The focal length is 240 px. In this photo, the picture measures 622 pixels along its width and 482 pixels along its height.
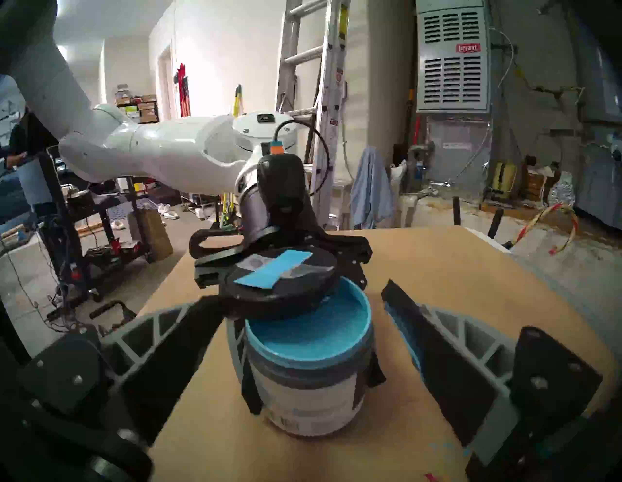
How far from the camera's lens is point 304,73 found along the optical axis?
1.424 meters

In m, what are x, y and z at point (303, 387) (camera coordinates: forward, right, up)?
(0.097, -0.002, -0.066)

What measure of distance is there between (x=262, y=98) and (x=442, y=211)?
1.796m

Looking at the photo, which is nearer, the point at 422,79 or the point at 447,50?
the point at 447,50

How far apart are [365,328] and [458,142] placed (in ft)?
4.732

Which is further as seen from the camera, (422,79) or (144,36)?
(144,36)

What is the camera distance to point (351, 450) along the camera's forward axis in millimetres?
118

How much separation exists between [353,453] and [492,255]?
0.312 metres

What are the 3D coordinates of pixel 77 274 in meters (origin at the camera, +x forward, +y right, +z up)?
(1.395, -1.635, -0.275)

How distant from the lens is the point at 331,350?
0.316 ft

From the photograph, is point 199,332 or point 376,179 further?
point 376,179

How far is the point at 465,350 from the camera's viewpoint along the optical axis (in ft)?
0.217

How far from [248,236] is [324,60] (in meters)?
1.206

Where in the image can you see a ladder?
[313, 101]

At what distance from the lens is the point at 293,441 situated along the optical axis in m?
0.125

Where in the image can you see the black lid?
[282,282]

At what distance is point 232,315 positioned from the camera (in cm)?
10.7

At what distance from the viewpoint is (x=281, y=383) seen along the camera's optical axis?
9.8 centimetres

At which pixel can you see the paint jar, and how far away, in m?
(302,390), 0.097 m

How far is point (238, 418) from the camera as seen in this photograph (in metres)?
0.140
